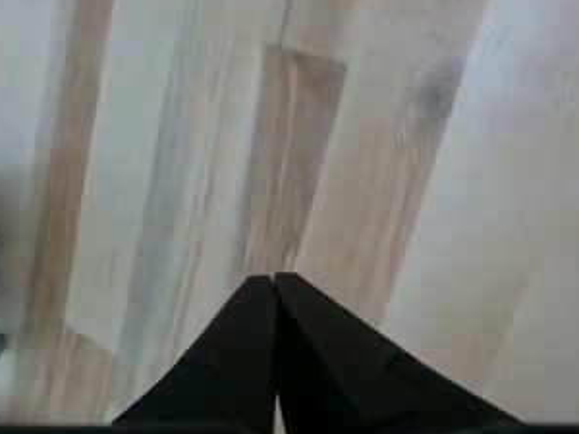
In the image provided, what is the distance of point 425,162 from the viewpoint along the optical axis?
0.806 feet

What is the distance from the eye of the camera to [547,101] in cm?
22.3

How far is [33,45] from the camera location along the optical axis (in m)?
0.335

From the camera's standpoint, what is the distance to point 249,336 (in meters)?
0.080

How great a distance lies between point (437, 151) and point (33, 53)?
231 millimetres

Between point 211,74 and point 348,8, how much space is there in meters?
0.071

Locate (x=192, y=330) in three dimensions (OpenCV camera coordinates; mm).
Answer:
(-50, 57, 315)

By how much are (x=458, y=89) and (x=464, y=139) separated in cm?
1.8

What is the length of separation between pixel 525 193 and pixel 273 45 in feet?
0.382

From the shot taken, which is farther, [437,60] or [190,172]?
[190,172]

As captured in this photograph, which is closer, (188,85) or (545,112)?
(545,112)

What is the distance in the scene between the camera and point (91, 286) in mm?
344

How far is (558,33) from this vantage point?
0.712 ft

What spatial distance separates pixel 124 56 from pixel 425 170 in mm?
160

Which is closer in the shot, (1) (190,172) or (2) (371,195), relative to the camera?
(2) (371,195)

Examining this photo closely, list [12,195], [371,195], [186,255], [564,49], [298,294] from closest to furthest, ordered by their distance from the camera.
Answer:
[298,294] < [564,49] < [371,195] < [186,255] < [12,195]

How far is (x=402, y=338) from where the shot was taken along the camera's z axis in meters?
0.262

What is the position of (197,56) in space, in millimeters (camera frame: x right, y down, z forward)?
(-43, -74, 285)

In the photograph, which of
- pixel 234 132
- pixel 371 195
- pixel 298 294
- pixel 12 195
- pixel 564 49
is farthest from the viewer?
pixel 12 195

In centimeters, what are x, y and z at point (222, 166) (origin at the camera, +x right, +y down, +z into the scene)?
(-3.2, -2.3, 28.9)

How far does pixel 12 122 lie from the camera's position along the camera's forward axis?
0.355 metres

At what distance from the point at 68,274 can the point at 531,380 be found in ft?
0.802

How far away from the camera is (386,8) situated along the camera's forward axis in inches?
9.51
